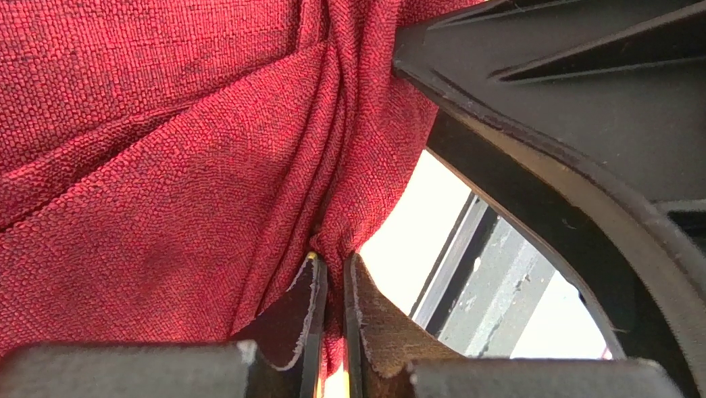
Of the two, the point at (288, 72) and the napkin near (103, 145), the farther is the point at (288, 72).
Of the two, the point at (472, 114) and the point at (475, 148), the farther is the point at (475, 148).
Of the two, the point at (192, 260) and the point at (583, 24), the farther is the point at (192, 260).
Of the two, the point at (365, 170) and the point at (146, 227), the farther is the point at (365, 170).
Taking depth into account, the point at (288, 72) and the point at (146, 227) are 5.7 centimetres apart.
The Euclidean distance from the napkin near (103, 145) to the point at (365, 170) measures 7.1 centimetres.
